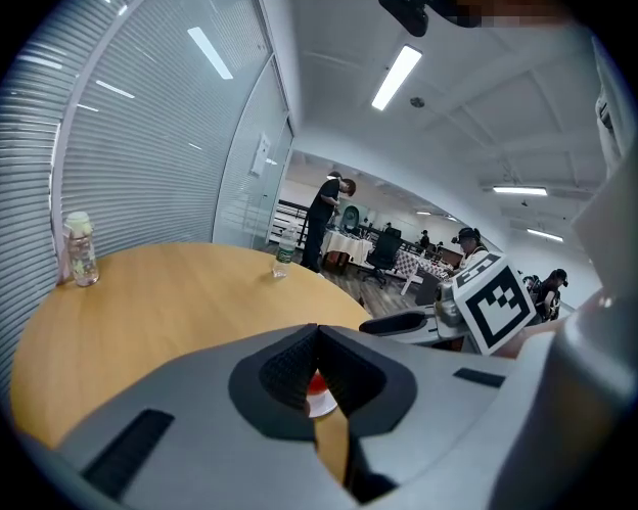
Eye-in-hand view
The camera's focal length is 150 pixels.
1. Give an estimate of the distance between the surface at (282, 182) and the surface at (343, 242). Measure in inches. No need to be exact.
69
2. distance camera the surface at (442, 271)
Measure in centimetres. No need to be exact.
256
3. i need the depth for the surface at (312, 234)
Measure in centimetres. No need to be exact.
231
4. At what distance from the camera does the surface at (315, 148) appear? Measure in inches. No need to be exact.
107
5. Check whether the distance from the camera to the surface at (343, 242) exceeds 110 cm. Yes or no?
yes
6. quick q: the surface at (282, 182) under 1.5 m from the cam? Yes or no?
no
